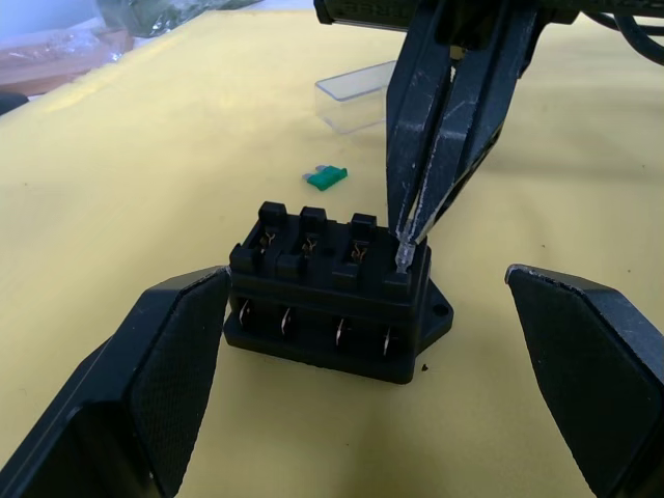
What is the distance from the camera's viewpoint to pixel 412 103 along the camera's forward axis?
0.110 m

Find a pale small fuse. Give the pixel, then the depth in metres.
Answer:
[403, 254], 0.119 metres

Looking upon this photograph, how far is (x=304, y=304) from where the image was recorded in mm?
128

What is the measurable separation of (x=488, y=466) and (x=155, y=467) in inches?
3.40

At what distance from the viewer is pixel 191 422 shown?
0.077 meters

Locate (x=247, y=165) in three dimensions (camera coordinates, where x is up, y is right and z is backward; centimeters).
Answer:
(4.7, -4.9, -23.8)

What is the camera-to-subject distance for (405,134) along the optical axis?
0.110 metres

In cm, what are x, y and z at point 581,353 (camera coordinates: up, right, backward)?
(-1.9, 4.5, -7.3)

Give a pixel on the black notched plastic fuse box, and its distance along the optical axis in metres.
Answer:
(334, 294), 0.121 metres

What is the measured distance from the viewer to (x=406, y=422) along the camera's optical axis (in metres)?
0.120

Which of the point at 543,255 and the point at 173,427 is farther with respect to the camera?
the point at 543,255

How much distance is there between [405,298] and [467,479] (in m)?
0.050

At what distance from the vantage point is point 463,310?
0.488 ft

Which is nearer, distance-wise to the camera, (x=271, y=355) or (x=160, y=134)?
(x=271, y=355)

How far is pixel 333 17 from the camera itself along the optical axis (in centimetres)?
14.5

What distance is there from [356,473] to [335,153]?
0.568ft

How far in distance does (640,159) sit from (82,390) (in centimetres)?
24.1

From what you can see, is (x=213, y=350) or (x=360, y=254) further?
(x=360, y=254)

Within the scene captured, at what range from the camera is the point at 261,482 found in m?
0.108
